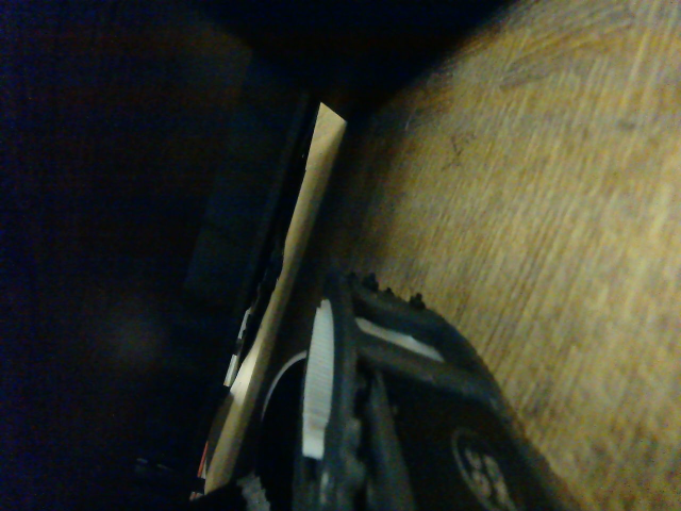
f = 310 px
What's the depth to the spot at (664,385)?
(a) 0.062 m
(b) 0.037 m
(c) 0.022 m
b

What's the depth to the spot at (428,292)?
(a) 0.049 m
(b) 0.089 m
b

What's the depth to the spot at (405,51)?
(a) 0.289 m
(b) 0.537 m
(c) 0.156 m
(d) 0.084 m
c

What's the depth to the spot at (408,43)?
(a) 0.101 m
(b) 0.151 m
(c) 0.067 m
(d) 0.226 m
b

What's the depth to the spot at (433,44)?
(a) 0.141 m
(b) 0.070 m
(c) 0.017 m
(d) 0.035 m
a

